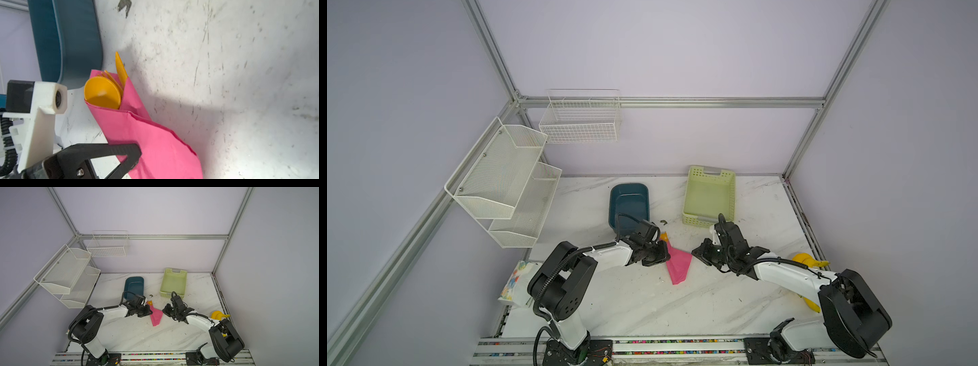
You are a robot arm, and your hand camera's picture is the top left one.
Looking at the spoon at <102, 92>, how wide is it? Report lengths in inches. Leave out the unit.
1.7

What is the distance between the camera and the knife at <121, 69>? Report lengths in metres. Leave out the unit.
0.198

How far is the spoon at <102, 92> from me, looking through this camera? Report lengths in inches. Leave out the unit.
7.2

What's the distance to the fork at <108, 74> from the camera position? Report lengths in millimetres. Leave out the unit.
184

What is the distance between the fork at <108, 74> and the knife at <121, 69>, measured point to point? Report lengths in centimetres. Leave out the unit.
2.0

